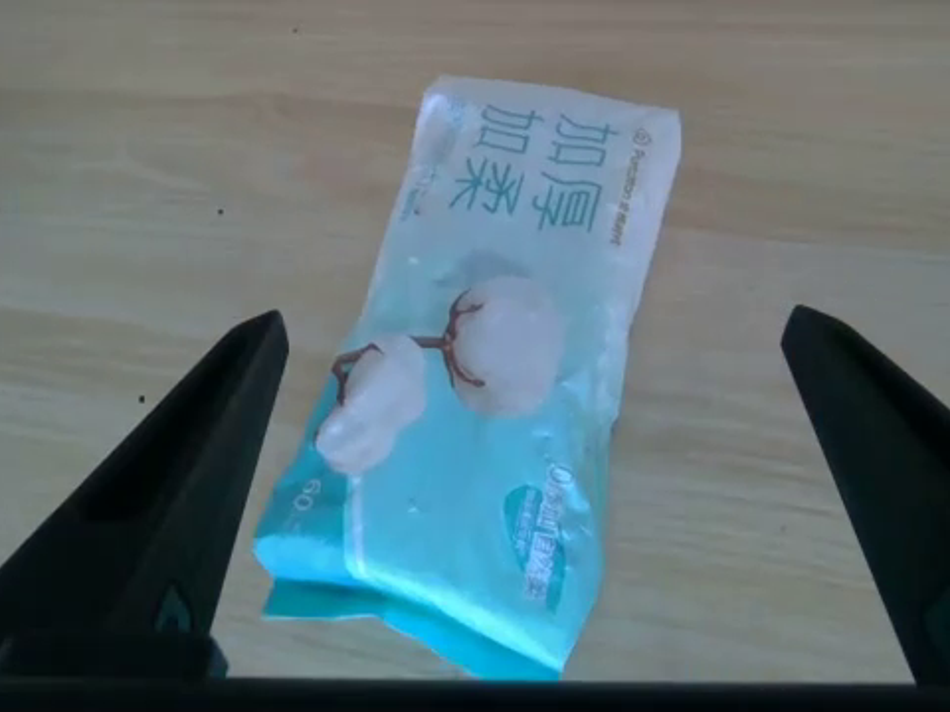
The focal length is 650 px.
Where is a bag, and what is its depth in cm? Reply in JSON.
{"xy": [430, 527], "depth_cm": 19.2}
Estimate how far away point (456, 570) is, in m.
0.188
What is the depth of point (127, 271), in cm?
32.4
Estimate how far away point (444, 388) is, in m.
0.206
